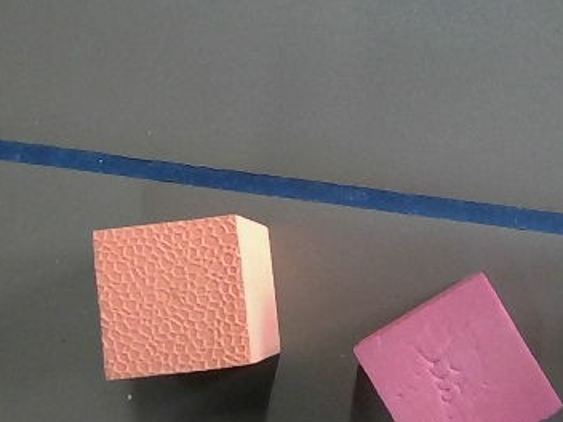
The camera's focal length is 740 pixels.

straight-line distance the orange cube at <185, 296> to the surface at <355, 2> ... 16.5 centimetres
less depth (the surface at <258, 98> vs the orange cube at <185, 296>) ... the orange cube at <185, 296>
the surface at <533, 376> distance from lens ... 27.3 centimetres
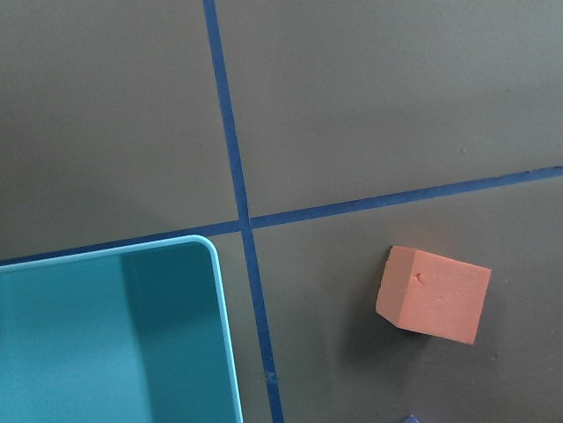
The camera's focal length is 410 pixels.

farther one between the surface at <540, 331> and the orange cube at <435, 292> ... the surface at <540, 331>
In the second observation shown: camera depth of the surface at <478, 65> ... 37.7 centimetres
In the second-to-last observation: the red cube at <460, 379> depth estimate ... 27.7 centimetres
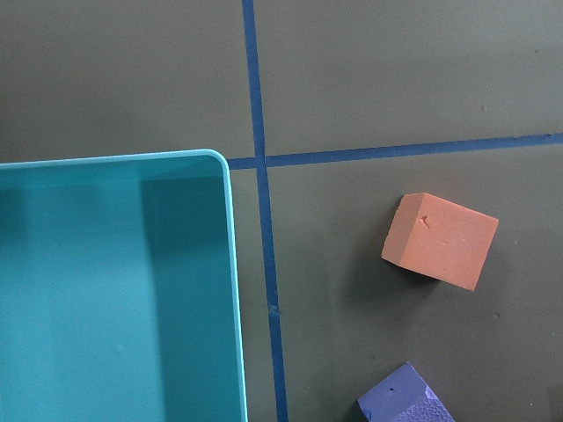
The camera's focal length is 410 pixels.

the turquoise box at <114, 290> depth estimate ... 36.7 centimetres
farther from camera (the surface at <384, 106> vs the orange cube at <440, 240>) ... the surface at <384, 106>
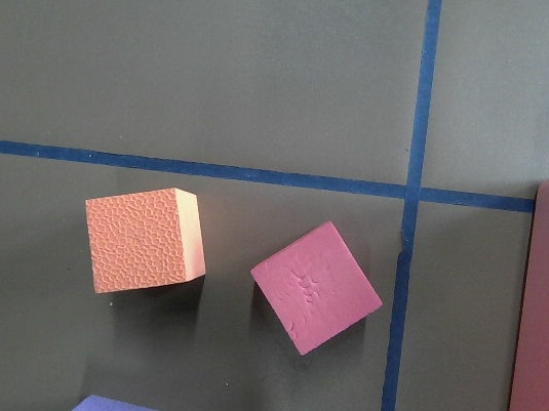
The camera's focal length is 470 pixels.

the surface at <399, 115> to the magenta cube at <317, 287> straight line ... 14.8 centimetres
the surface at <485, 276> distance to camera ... 34.6 centimetres
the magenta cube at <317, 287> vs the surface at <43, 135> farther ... the surface at <43, 135>
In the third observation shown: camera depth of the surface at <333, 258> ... 37.5 centimetres
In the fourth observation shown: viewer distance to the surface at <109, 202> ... 29.9 centimetres
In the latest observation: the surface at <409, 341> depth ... 34.7 centimetres
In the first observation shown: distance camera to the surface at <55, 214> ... 37.5 centimetres
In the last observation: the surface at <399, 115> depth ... 35.5 centimetres
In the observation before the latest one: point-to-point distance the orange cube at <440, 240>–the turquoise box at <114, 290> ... 28.1 centimetres
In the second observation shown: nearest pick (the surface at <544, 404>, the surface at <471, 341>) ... the surface at <471, 341>
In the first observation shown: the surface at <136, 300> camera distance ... 30.0 centimetres
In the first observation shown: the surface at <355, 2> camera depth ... 35.9 centimetres
